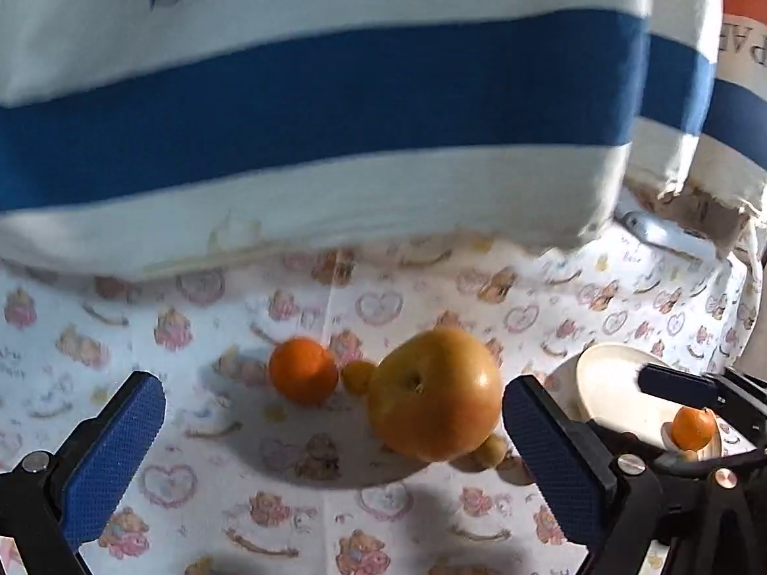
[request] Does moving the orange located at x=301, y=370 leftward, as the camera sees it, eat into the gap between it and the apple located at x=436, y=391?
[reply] no
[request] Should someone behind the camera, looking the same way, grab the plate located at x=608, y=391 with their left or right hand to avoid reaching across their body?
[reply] right
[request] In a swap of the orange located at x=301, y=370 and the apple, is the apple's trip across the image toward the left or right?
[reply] left
